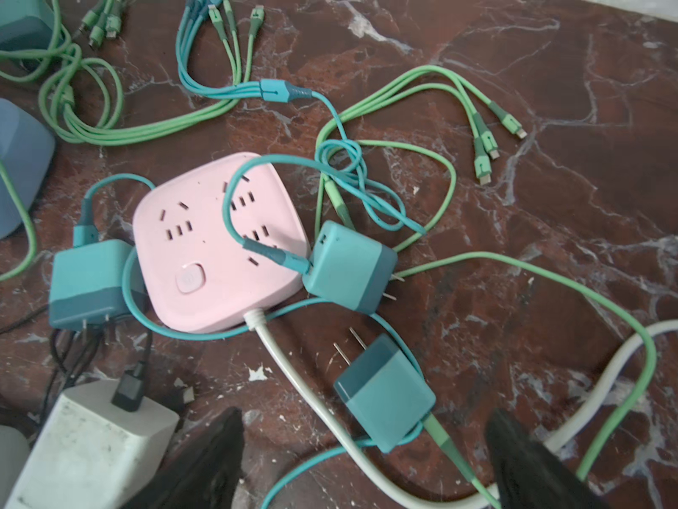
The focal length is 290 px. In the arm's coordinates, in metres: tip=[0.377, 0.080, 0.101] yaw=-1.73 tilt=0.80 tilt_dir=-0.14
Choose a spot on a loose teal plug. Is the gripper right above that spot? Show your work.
Loose teal plug: at (383, 392)
Spot straight below the gripper: (359, 397)
Gap right in the picture: about 0.013 m
Gap up in the picture: about 0.002 m
Picture right, in the arm's axes = (cos(yaw), sin(yaw)) = (cos(-1.73), sin(-1.73)) = (-0.159, -0.987)
Picture up, in the arm's axes = (-sin(yaw), cos(yaw)) = (0.987, -0.159)
Move = gap right * picture right + gap up * picture up = 0.013 * (-0.159, -0.987) + 0.002 * (0.987, -0.159) = (0.000, -0.013) m
Goal = tip + move = (0.377, 0.080) + (0.000, -0.013) = (0.377, 0.067) m
Distance to move = sqrt(0.000^2 + (-0.013)^2) = 0.013 m
Lined up (within 0.02 m)? 0.013 < 0.02, so yes
